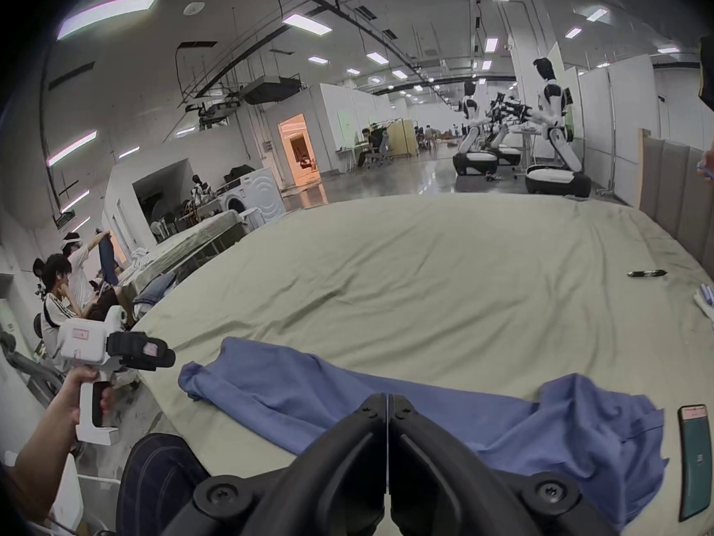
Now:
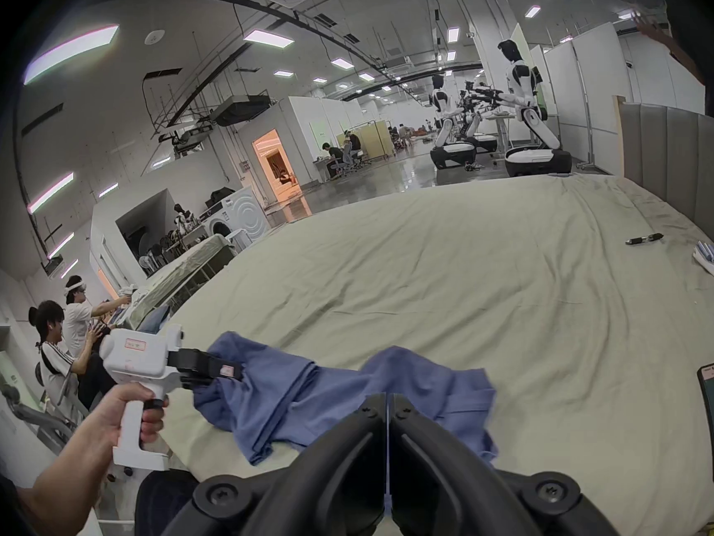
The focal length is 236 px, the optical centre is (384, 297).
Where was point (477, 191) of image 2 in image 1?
[490, 203]
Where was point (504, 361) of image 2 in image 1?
[488, 370]
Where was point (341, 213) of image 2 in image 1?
[356, 207]
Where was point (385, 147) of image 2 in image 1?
[409, 146]
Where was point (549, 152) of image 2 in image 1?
[570, 174]
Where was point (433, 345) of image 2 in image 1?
[424, 345]
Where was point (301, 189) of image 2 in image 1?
[320, 176]
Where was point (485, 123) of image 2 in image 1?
[511, 136]
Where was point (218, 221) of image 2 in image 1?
[234, 197]
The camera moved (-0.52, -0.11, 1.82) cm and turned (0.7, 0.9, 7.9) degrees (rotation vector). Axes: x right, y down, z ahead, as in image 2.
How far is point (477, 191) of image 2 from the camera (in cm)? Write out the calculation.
Match in image 1: (490, 203)
Lens distortion: too large to triangulate
Depth by eye ≈ 77.6 cm
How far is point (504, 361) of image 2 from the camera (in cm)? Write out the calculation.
Match in image 1: (488, 370)
Lens distortion: too large to triangulate
Depth by eye ≈ 25.6 cm
